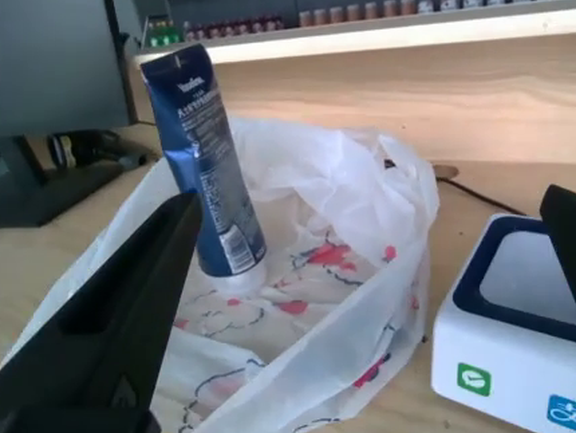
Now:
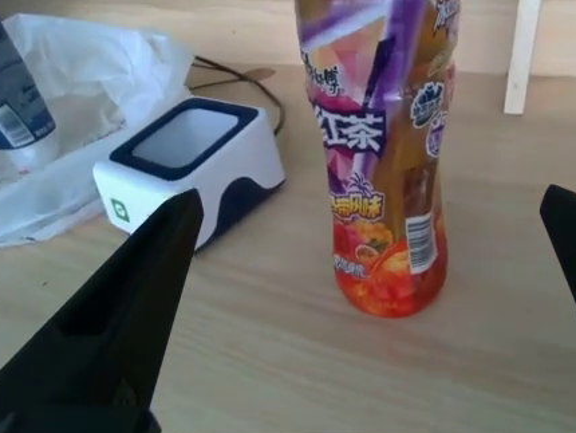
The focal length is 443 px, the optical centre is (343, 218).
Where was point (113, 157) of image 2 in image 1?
[460, 305]
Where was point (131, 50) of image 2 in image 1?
[334, 151]
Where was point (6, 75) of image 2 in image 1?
[232, 188]
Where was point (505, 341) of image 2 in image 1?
out of view
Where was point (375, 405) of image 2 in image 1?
out of view
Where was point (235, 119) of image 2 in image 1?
out of view
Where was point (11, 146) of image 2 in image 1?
[230, 273]
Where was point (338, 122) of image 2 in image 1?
out of view
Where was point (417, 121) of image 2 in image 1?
out of view
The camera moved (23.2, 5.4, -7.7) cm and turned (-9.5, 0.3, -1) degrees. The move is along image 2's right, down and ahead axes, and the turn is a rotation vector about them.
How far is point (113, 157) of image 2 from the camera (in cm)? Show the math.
In image 1: (460, 305)
Lens distortion: small
Without the rotation = (460, 305) rotated by (9.5, -0.3, 1) degrees = (454, 232)
Shift in x = 454 - 113 = 341 px
Pixels from centre = 454 - 343 = 111 px
Depth = (focal length * move right - pixels from centre * move ahead) / shift = (443 * 23.2 - 111 * (-7.7)) / 341 = (10277.6 - (-854.7)) / 341 = 11132.3 / 341 = 32.6 cm
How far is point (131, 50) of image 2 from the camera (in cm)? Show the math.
In image 1: (334, 151)
Lens distortion: small
Without the rotation = (334, 151) rotated by (9.5, -0.3, 1) degrees = (333, 73)
Shift in x = 333 - 131 = 202 px
Pixels from centre = 333 - 343 = -10 px
Depth = (focal length * move right - pixels from centre * move ahead) / shift = (443 * 23.2 - (-10) * (-7.7)) / 202 = (10277.6 - 77) / 202 = 10200.6 / 202 = 50.5 cm
